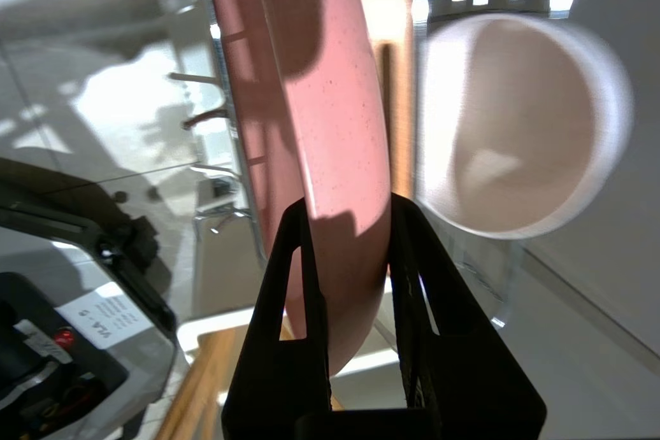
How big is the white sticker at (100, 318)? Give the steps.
Physical size ≈ 9.7 cm
Edge pixels: (78, 330), (134, 302)
Size in pixels = √((134 - 78)² + (330 - 302)²) = 63 px
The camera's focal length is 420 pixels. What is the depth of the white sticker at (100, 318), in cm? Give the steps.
Depth = focal length · physical size / size in pixels = 420 · 9.7 / 63 = 64.7 cm
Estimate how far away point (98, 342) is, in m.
0.643
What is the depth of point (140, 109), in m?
0.731
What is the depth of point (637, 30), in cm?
28.1
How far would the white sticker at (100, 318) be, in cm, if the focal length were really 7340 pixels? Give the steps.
Depth = focal length · physical size / size in pixels = 7340 · 9.7 / 63 = 1130.1 cm
